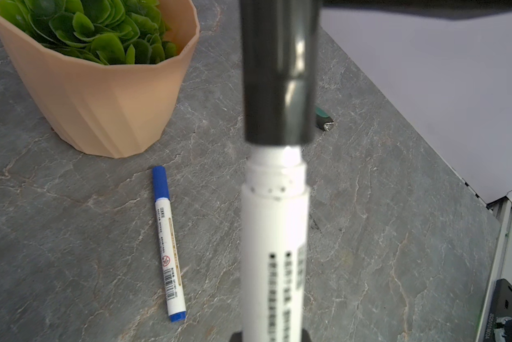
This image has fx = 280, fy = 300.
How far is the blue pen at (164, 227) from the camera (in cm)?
24.6
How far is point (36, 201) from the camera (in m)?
0.232
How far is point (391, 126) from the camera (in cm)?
51.4
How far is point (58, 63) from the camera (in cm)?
16.5
